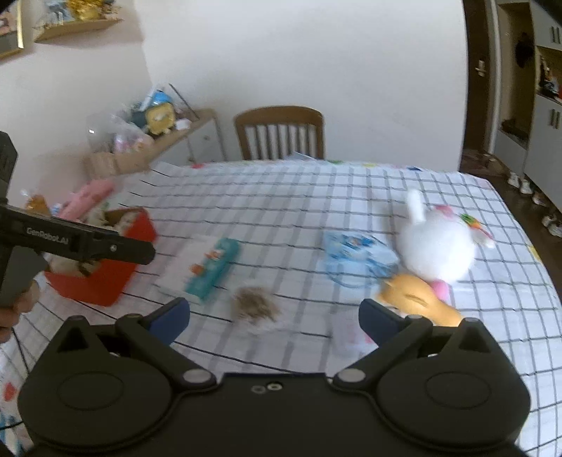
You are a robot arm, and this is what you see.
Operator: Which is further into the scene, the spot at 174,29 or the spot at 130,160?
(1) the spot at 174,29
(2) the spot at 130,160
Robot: 1
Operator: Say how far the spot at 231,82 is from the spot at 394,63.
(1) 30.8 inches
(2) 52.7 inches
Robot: 1
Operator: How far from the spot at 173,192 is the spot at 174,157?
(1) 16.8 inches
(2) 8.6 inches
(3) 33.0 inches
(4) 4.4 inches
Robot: 1
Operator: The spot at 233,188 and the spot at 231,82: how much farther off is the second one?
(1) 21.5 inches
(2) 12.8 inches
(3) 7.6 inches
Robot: 1
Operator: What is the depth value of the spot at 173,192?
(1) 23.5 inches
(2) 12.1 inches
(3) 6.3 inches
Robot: 1
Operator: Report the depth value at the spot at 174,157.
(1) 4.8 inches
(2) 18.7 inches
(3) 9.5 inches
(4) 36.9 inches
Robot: 4
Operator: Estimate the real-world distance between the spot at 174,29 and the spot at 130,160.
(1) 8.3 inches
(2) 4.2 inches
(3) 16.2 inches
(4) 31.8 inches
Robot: 4
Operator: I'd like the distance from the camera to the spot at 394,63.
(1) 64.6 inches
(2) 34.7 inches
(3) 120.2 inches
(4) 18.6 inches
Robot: 2
